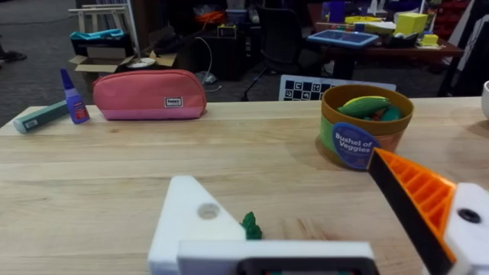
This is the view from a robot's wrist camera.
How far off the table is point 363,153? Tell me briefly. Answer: It's 4.0 centimeters up.
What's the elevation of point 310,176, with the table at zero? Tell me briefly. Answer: It's 0.0 centimeters up.
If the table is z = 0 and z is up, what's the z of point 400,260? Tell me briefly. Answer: It's 0.0 centimeters up.
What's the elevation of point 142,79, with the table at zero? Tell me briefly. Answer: It's 8.9 centimeters up.
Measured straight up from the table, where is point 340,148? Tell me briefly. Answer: Its height is 3.9 centimeters.
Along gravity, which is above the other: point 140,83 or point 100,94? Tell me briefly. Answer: It's point 140,83.
